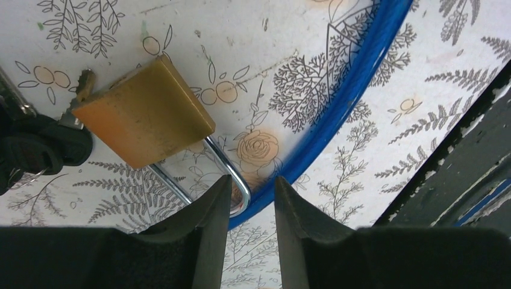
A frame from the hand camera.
<question>Work out how far the gripper fingertips are from the padlock @ column 146, row 115. Use millimetres.</question>
<answer>66</answer>
<question>Sideways distance, fingertips to the key @ column 31, row 153? Use millimetres. Use signs: + is left.</question>
<answer>117</answer>
